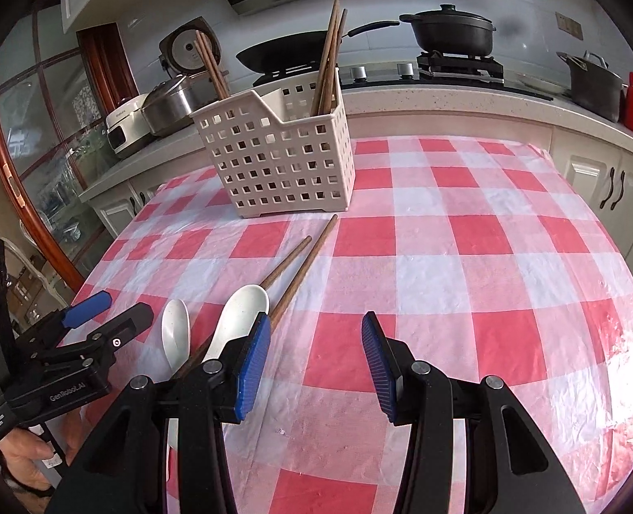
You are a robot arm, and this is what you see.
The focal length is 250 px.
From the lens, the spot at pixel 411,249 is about 21.3 centimetres away.
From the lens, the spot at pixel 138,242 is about 36.2 centimetres away.
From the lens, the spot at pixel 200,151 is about 51.2 centimetres away.
